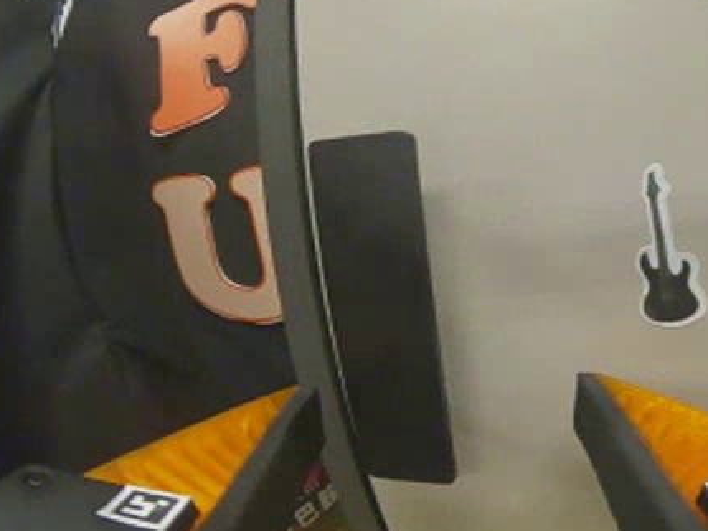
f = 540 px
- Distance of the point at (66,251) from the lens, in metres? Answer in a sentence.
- The depth of the point at (66,251) is 1.103 m.
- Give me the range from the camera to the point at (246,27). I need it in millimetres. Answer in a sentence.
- In camera coordinates, the point at (246,27) has a depth of 885 mm.
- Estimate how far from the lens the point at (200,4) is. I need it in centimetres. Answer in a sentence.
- The range from the camera to the point at (200,4) is 92.7 cm.
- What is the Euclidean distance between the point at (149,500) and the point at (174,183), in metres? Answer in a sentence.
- The actual distance between the point at (149,500) and the point at (174,183) is close to 1.020 m.
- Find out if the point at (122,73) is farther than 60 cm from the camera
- yes
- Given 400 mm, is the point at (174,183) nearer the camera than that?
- no
